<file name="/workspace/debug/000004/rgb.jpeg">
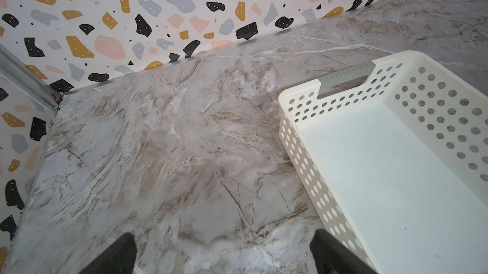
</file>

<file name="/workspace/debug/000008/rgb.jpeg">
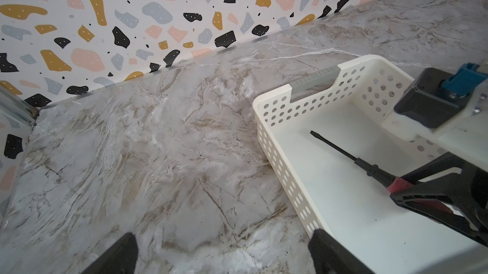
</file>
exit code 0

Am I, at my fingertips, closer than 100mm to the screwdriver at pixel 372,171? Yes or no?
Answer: No
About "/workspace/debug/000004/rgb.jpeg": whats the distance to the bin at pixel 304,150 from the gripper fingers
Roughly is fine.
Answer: 163mm
